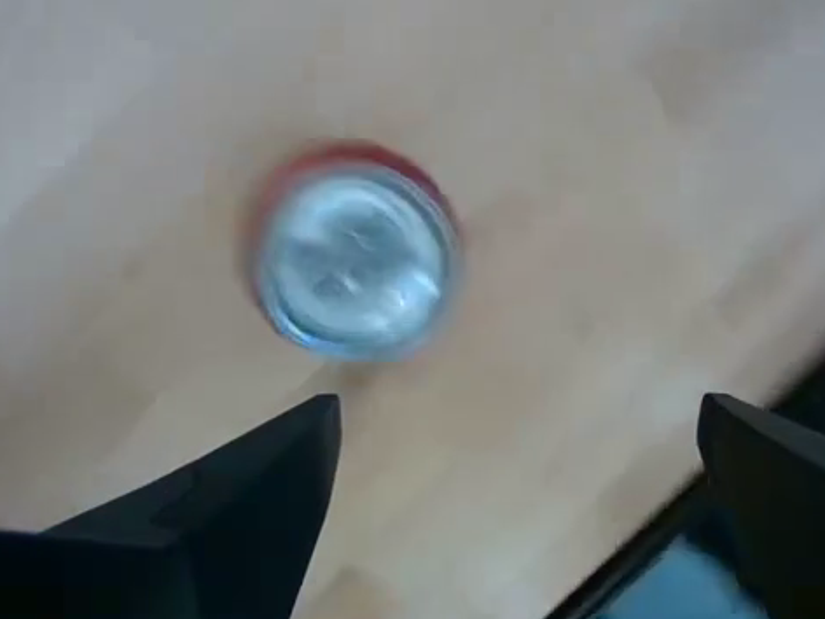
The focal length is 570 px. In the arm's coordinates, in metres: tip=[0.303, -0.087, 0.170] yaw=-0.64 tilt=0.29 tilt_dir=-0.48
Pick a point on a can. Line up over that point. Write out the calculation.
Can: pixel (357, 240)
Going straight down, the gripper lands at: (379, 252)
Gap right in the picture ~ -0.011 m
Gap up in the picture ~ 0.006 m
Picture right, in the arm's axes = (cos(yaw), sin(yaw)) = (cos(-0.64), sin(-0.64)) = (0.802, -0.597)
Picture up, in the arm's axes = (-sin(yaw), cos(yaw)) = (0.597, 0.802)
Move = gap right * picture right + gap up * picture up = -0.011 * (0.802, -0.597) + 0.006 * (0.597, 0.802) = (-0.005, 0.011) m
Goal = tip + move = (0.303, -0.087) + (-0.005, 0.011) = (0.298, -0.076) m
Distance to move = sqrt((-0.005)**2 + 0.011**2) = 0.012 m
Already lined up (within 0.02 m)? 0.012 < 0.02, so yes
